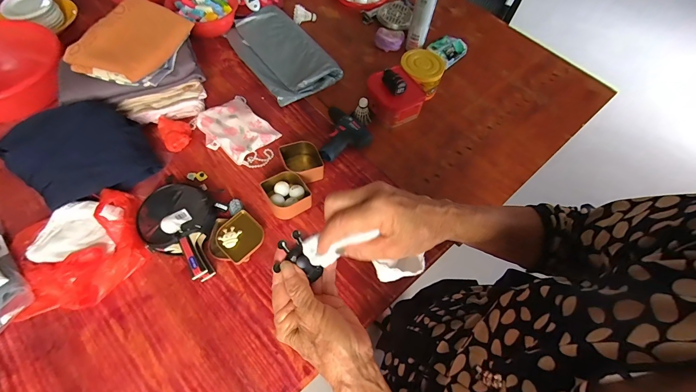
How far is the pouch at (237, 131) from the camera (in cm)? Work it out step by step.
Edge pixels: (200, 112), (255, 166)
Physical span: about 21.9 cm
Span in the image = sqrt((255 - 200)^2 + (166 - 112)^2) = 77 px
Focal length: about 320 px
Depth = focal length * physical span / span in the image = 320 * 21.9 / 77 = 91.0 cm
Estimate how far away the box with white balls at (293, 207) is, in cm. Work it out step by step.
Edge pixels: (277, 174), (297, 215)
Physical span: about 11.7 cm
Span in the image = sqrt((297 - 277)^2 + (215 - 174)^2) = 46 px
Depth = focal length * physical span / span in the image = 320 * 11.7 / 46 = 81.4 cm
